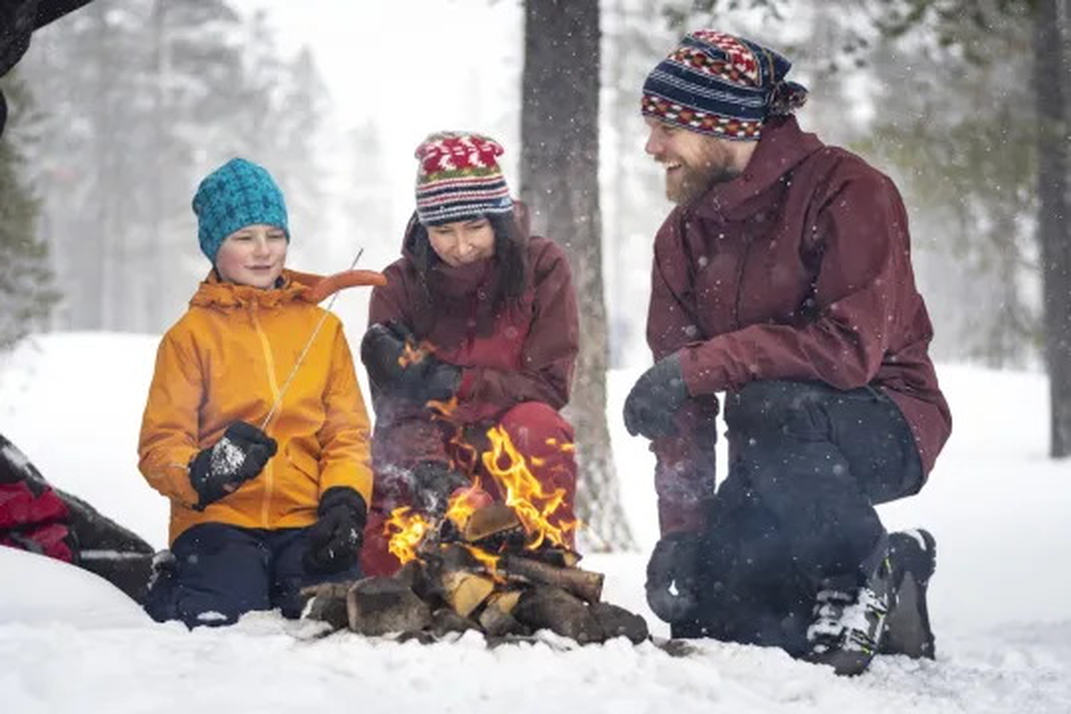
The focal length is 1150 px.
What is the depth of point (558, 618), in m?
3.312
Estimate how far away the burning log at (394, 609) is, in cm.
323.0
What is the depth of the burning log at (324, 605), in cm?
341.0
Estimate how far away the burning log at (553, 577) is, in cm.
351.4
